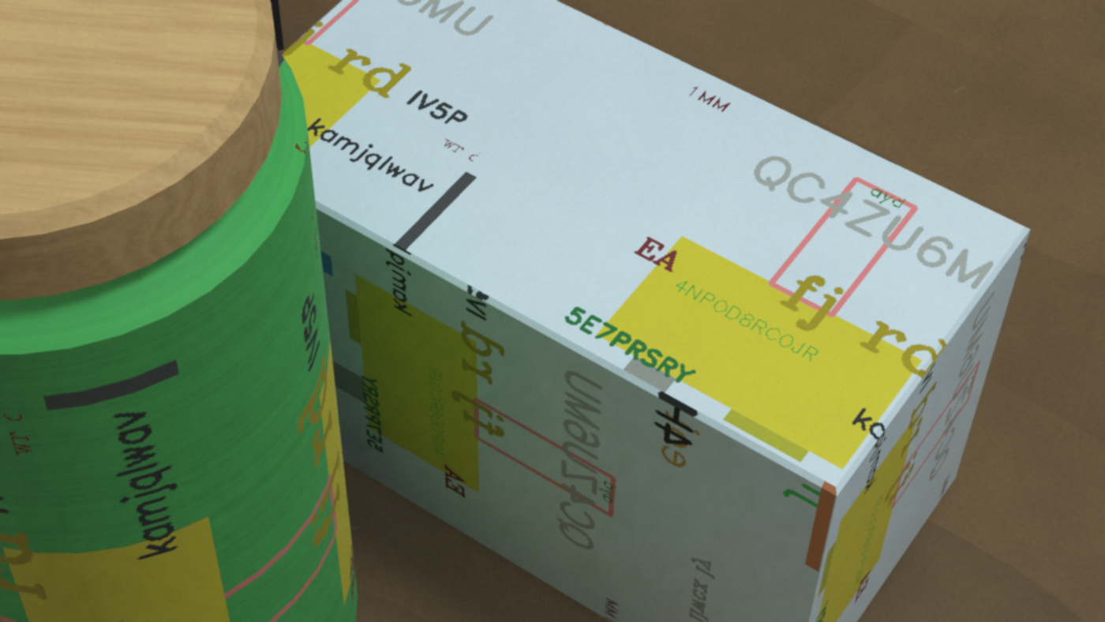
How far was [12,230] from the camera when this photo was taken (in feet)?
0.779

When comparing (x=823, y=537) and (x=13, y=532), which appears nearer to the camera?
(x=13, y=532)

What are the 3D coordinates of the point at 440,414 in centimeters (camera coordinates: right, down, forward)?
(-1.9, 1.8, 35.6)

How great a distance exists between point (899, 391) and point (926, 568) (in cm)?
7.7

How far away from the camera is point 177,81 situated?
25.1 cm

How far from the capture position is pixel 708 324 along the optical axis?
1.051ft

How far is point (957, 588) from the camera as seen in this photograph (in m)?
0.377

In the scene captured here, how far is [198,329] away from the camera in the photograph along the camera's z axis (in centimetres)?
26.0

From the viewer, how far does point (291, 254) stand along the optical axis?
0.272 m

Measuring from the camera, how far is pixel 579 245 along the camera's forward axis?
330mm

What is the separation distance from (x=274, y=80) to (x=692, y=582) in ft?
0.415

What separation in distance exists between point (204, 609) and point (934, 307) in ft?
0.401

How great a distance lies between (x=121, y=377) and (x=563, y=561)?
0.127 metres

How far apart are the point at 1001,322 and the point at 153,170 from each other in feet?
0.551

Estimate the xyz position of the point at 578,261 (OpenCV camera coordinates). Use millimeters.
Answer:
(4, -8, 328)

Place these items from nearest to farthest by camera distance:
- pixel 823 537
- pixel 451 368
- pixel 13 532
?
1. pixel 13 532
2. pixel 823 537
3. pixel 451 368

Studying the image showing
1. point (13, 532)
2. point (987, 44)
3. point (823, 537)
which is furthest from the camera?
point (987, 44)

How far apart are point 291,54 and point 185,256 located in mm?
109

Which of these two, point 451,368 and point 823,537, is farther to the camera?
point 451,368

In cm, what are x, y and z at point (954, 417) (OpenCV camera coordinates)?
(7.0, 1.9, 35.8)

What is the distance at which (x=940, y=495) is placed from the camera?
1.264 feet

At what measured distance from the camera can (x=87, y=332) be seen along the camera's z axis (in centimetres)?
25.1
